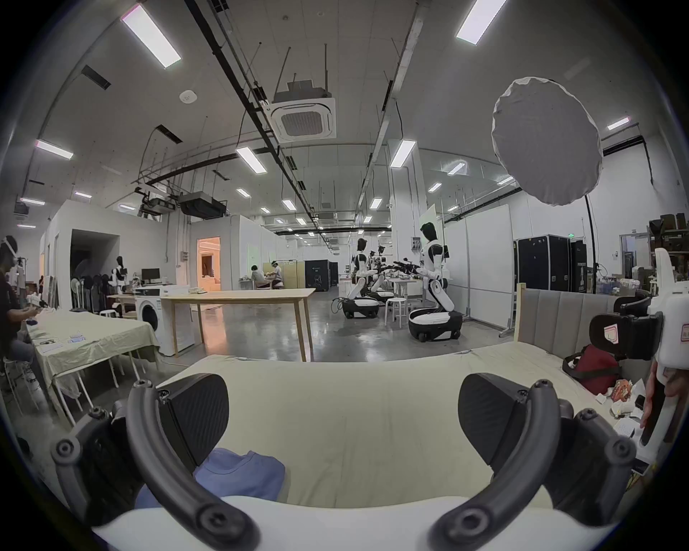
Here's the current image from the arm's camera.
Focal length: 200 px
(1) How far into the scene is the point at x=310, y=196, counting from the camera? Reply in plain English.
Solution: The depth is 30.2 ft.
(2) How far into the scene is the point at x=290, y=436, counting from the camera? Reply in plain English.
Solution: The depth is 1.6 ft.
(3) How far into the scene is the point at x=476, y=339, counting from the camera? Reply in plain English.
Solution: The depth is 7.2 ft.
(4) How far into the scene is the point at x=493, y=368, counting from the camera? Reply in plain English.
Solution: The depth is 2.4 ft.
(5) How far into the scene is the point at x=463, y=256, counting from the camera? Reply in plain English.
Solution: The depth is 10.6 ft.
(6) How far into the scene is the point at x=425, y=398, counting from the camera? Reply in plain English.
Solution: The depth is 2.1 ft.
